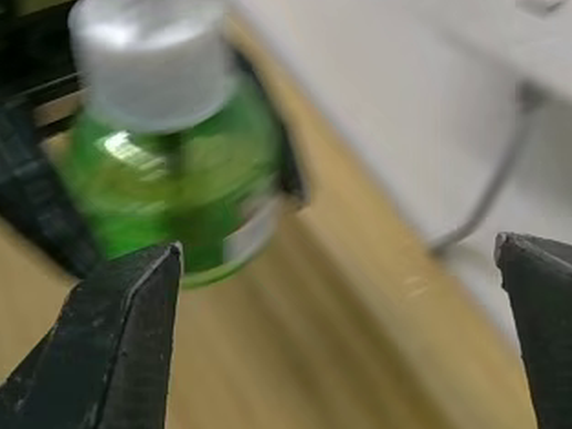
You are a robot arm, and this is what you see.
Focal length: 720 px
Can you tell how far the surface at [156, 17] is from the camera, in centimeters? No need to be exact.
14 cm
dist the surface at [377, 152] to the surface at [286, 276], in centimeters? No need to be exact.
12 cm
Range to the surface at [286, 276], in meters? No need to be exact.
0.42 m
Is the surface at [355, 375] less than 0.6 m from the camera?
yes
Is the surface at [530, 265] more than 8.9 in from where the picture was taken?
no
